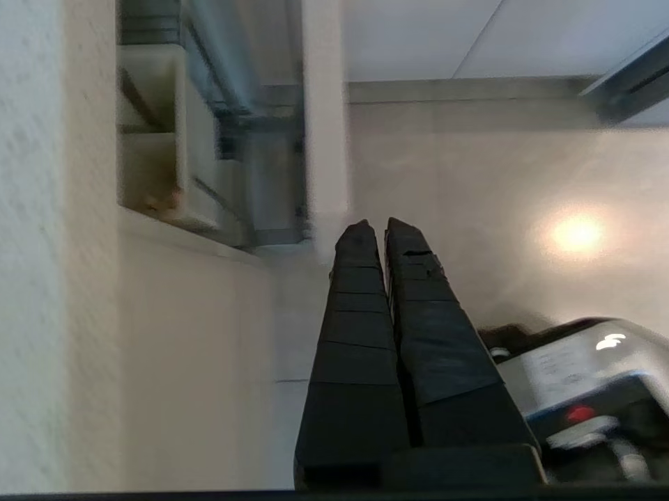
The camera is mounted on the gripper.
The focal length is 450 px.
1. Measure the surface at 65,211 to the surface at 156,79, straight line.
36.4 cm
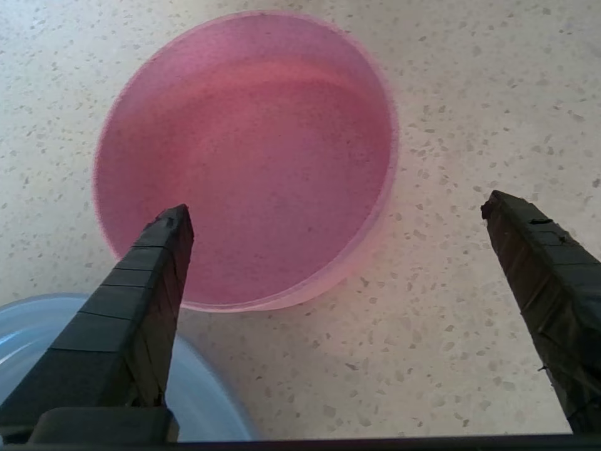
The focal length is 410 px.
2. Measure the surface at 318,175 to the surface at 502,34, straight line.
11.3 cm
